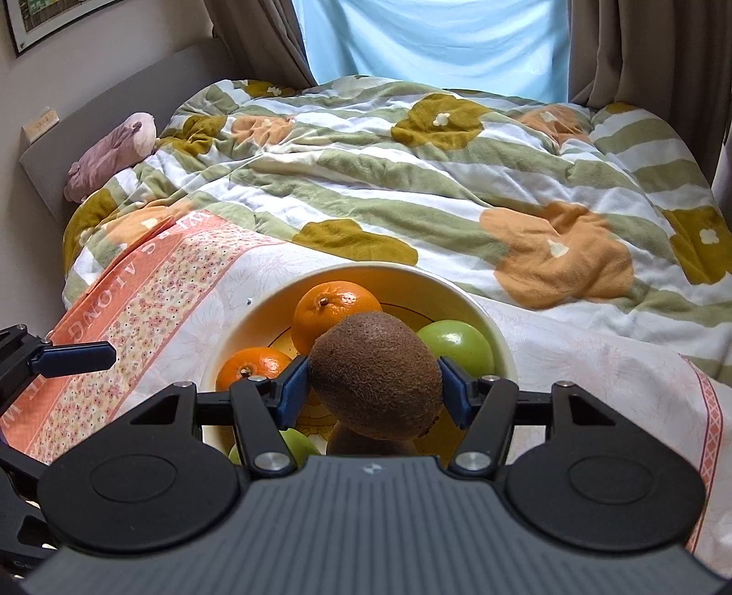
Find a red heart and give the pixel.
I don't see a red heart.
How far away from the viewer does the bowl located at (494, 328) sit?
approximately 199 mm
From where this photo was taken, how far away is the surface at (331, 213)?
approximately 701 mm
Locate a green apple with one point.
(462, 343)
